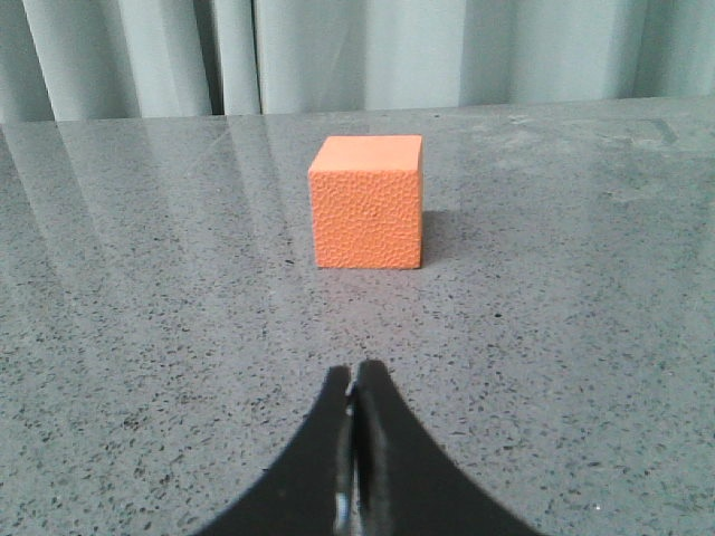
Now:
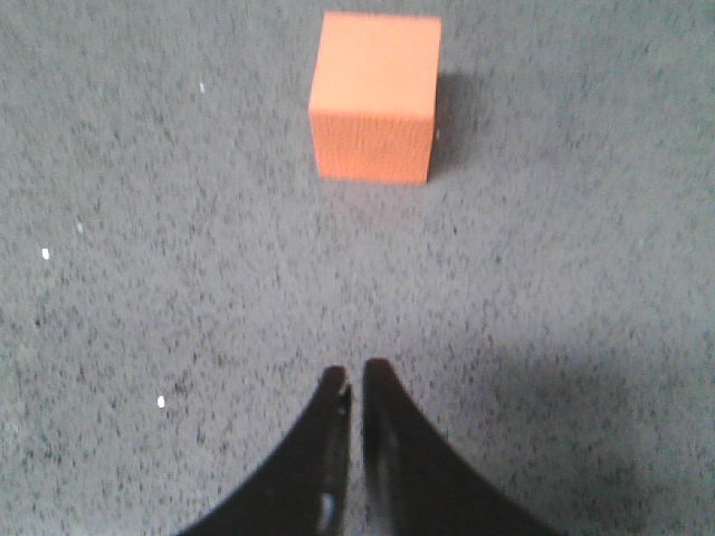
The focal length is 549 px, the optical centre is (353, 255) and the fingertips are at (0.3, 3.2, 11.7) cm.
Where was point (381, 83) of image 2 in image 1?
[372, 158]
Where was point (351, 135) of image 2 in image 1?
[345, 200]
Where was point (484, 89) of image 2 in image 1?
[469, 218]
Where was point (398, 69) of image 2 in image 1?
[386, 153]
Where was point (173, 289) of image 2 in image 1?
[151, 344]
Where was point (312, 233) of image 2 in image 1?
[304, 302]
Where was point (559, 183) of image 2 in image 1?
[550, 265]
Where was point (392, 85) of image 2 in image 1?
[381, 158]
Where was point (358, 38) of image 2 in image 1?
[353, 143]
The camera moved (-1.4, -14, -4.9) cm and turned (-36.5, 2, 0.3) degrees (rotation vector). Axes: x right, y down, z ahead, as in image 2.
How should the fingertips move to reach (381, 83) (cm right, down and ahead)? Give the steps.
Same point in image 1: (372, 158)
Lens distortion: small
With the camera's turn undone = (372, 158) rotated by (36.5, -2, -0.3) degrees = (354, -324)
Disparity in y = -324 − 83 = -407 px
Pixels from centre = -324 − 255 = -579 px
Depth = (focal length × move down − pixels from centre × move ahead) ÷ disparity = (549 × (-14) − (-579) × (-4.9)) ÷ (-407) = (-7686 − 2837.1) ÷ (-407) = -10523.1 ÷ (-407) = 25.9 cm
Right of the camera = (x − centre x) × depth ÷ focal length = (381 − 353) × 25.9 ÷ 549 = 1.3 cm
Down from the camera = (y − centre y) × depth ÷ focal length = (83 − 255) × 25.9 ÷ 549 = -8.1 cm
From the fingertips = (right, down, depth) − fingertips = (1.3, -8.1, 25.9) − (0.3, 3.2, 11.7) = (1.0, -11.3, 14.2) cm
Between the fingers? no
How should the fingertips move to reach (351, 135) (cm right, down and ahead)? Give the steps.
Same point in image 1: (345, 200)
Lens distortion: small
With the camera's turn undone = (345, 200) rotated by (36.5, -2, -0.3) degrees = (317, -244)
Disparity in y = -244 − 135 = -379 px
Pixels from centre = -244 − 255 = -499 px
Depth = (focal length × move down − pixels from centre × move ahead) ÷ disparity = (549 × (-14) − (-499) × (-4.9)) ÷ (-379) = (-7686 − 2445.1) ÷ (-379) = -10131.1 ÷ (-379) = 26.7 cm
Right of the camera = (x − centre x) × depth ÷ focal length = (351 − 353) × 26.7 ÷ 549 = -0.1 cm
Down from the camera = (y − centre y) × depth ÷ focal length = (135 − 255) × 26.7 ÷ 549 = -5.8 cm
From the fingertips = (right, down, depth) − fingertips = (-0.1, -5.8, 26.7) − (0.3, 3.2, 11.7) = (-0.4, -9.0, 15.0) cm
Between the fingers? no
